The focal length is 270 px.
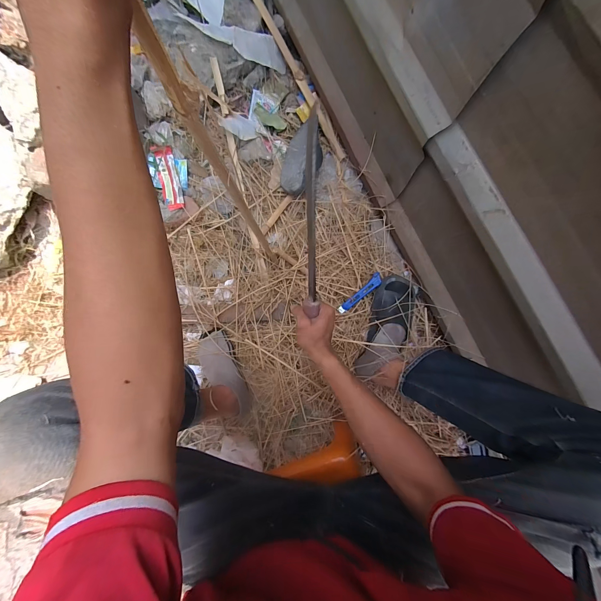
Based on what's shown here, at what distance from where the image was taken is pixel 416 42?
1.645ft

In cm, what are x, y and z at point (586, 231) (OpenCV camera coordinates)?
(42.3, -10.1, 39.4)

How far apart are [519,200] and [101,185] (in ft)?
1.921

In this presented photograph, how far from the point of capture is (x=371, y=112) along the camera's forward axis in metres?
0.699

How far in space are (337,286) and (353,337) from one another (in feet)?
0.521

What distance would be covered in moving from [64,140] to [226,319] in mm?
649

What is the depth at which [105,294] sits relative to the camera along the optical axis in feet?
0.571

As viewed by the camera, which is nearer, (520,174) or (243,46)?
(520,174)

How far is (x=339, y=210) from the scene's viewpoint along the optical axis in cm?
81.6

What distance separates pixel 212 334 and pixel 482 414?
647 millimetres

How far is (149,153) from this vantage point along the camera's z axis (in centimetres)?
78.2

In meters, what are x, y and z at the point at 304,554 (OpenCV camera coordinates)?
(0.005, 0.302, 0.316)

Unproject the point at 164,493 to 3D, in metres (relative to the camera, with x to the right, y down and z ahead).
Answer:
(-0.103, 0.146, 0.201)

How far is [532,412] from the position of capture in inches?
16.85

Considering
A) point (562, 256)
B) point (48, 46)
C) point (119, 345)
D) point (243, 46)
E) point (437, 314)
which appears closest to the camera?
point (48, 46)

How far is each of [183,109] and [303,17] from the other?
0.940m

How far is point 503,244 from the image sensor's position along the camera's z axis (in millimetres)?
494

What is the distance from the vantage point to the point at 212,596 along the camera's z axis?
286 millimetres

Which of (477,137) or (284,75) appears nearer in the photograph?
(477,137)

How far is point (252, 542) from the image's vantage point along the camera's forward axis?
16.42 inches

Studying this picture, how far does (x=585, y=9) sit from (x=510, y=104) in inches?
4.76

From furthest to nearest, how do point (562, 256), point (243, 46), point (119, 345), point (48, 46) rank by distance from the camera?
1. point (243, 46)
2. point (562, 256)
3. point (119, 345)
4. point (48, 46)

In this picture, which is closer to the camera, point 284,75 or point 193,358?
point 193,358
